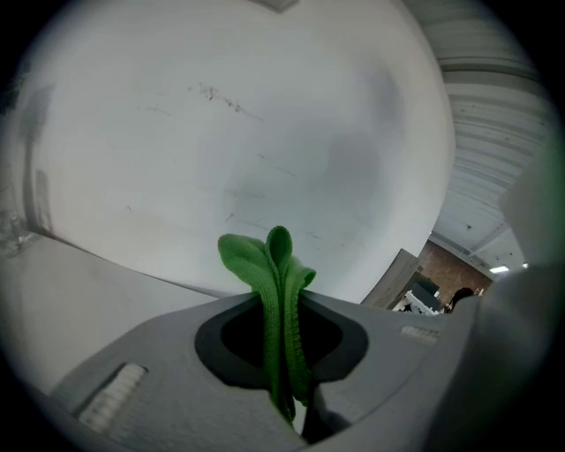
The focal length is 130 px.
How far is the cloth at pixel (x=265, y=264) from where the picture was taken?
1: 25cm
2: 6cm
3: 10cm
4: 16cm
3
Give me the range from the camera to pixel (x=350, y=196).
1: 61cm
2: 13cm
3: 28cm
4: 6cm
3
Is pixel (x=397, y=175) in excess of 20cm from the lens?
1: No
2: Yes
2
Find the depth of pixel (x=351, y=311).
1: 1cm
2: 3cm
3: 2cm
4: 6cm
4
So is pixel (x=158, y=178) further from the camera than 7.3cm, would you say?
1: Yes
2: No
1
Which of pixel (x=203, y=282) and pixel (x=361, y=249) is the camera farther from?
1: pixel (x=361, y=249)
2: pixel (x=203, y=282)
1
